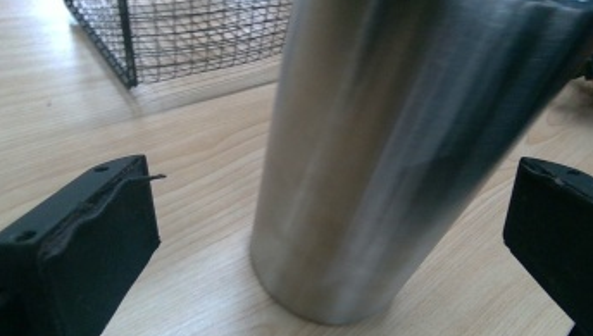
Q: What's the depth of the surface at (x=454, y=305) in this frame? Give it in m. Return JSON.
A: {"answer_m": 0.209}
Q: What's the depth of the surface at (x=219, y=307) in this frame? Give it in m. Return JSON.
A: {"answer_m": 0.187}
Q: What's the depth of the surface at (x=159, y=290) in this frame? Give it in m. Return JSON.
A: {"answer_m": 0.189}
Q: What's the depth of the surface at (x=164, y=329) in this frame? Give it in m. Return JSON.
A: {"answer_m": 0.176}
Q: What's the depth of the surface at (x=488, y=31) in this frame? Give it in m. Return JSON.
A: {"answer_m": 0.083}
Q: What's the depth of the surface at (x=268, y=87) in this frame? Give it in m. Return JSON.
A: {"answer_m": 0.326}
